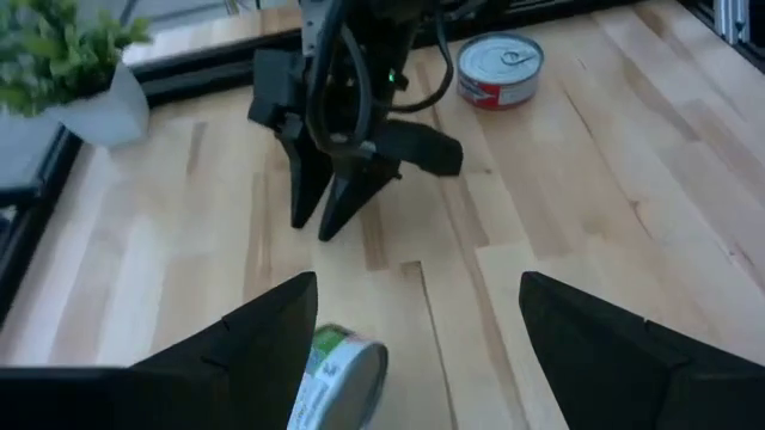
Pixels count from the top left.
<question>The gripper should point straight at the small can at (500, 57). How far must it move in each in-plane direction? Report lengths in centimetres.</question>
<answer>10.4 to the right, 7.5 up</answer>
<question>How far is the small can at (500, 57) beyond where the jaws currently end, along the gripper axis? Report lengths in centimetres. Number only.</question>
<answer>32.4</answer>
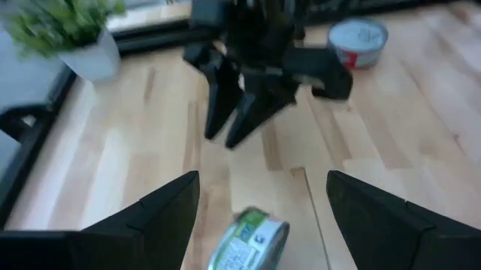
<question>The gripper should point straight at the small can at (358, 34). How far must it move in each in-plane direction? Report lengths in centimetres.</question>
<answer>16.1 to the right, 7.7 up</answer>
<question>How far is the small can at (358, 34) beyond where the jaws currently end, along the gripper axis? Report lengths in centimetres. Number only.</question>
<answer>29.6</answer>
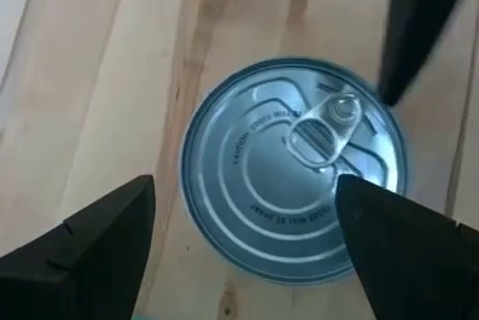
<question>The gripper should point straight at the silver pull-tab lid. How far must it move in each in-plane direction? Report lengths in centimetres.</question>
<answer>2.9 to the right, 0.3 up</answer>
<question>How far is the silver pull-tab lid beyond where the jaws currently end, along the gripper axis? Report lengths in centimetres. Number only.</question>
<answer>3.4</answer>
